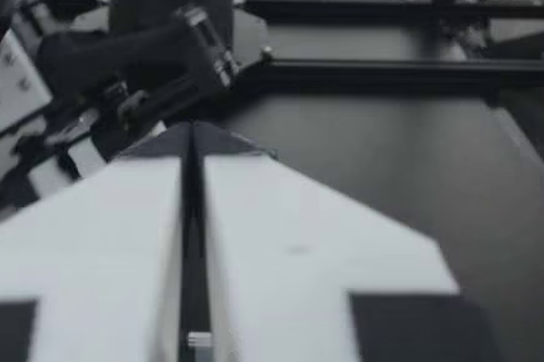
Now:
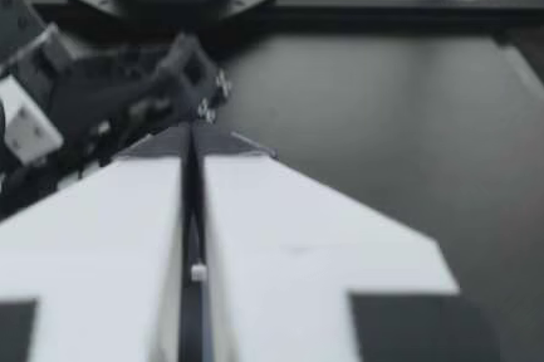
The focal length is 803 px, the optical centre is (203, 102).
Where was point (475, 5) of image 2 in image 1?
[467, 66]
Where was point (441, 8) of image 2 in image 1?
[433, 68]
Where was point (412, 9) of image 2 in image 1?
[405, 70]
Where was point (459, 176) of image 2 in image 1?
[451, 237]
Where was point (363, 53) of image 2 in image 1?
[357, 113]
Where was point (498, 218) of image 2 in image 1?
[490, 279]
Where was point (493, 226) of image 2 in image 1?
[485, 288]
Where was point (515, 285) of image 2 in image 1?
[508, 348]
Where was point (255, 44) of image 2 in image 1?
[251, 104]
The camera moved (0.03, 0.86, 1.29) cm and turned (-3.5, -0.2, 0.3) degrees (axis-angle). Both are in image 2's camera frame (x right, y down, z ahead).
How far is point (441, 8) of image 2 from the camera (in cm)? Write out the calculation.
In image 1: (433, 68)
Lens distortion: small
With the camera's turn undone = (433, 68) rotated by (3.5, 0.2, -0.3) degrees = (437, 17)
Disparity in y = 17 - 8 = 9 px, too small to triangulate
Depth: about 76.6 cm
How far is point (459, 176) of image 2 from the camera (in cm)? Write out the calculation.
In image 1: (451, 237)
Lens distortion: small
With the camera's turn undone = (451, 237) rotated by (3.5, 0.2, -0.3) degrees = (453, 186)
Disparity in y = 186 - 176 = 10 px
Pixels from centre = 186 - 102 = 84 px
Depth = (focal length * move down - pixels from centre * move ahead) / disparity = (803 * 0.86 - 84 * 1.29) / 10 = (690.58 - 108.36) / 10 = 582.22 / 10 = 58.2 cm
